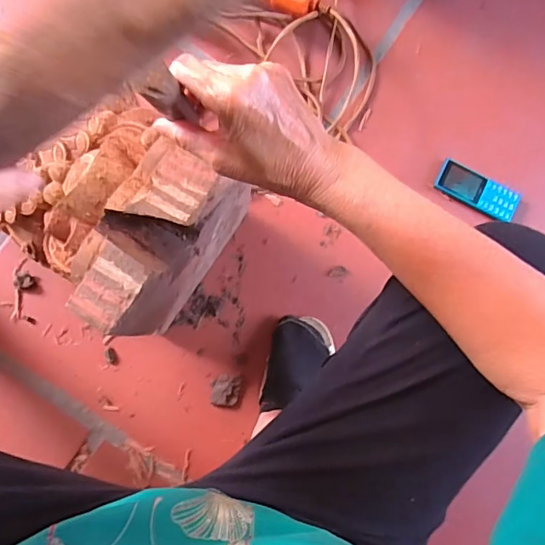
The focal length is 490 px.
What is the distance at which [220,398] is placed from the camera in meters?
0.662

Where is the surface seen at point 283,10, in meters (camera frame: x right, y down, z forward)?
(0.016, -0.370, 0.694)

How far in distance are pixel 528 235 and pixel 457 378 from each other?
0.131 meters

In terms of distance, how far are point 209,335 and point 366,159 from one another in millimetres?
413

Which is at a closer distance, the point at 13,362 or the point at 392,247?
the point at 392,247

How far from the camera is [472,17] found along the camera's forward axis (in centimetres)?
76.9

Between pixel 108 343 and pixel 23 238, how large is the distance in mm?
229

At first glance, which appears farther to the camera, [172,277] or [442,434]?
[172,277]

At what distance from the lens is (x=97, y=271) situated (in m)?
0.399

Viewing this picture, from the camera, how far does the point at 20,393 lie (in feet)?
2.180

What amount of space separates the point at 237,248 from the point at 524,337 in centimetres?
46.5

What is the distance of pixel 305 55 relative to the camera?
746mm

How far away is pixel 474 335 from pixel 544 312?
0.136ft

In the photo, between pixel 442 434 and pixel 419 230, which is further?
pixel 442 434

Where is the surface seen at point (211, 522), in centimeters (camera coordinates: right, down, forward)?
(-4.3, 17.5, 34.4)

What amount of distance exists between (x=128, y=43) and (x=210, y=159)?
11.9 centimetres

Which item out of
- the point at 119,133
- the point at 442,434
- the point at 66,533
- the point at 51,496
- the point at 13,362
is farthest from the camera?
the point at 13,362

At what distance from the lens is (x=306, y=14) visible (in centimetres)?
68.5

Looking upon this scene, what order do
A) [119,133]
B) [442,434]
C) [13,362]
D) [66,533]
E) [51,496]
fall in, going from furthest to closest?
1. [13,362]
2. [119,133]
3. [51,496]
4. [442,434]
5. [66,533]

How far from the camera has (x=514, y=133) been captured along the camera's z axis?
76.0 centimetres

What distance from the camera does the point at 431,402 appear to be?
36.0 cm

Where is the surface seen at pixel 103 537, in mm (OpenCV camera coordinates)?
(-110, 173, 320)

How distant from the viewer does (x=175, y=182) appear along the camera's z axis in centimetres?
41.4
